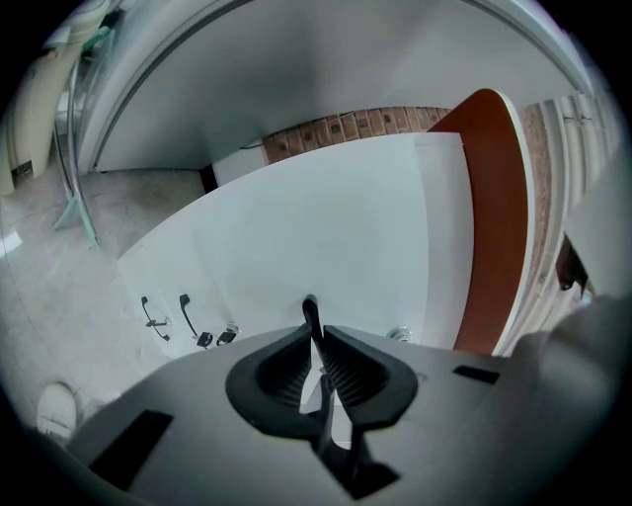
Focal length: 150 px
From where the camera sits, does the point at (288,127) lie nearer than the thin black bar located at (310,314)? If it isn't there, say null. nope
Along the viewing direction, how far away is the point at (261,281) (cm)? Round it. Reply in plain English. I'd estimate 11 centimeters.
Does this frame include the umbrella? nope
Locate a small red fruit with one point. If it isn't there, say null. null
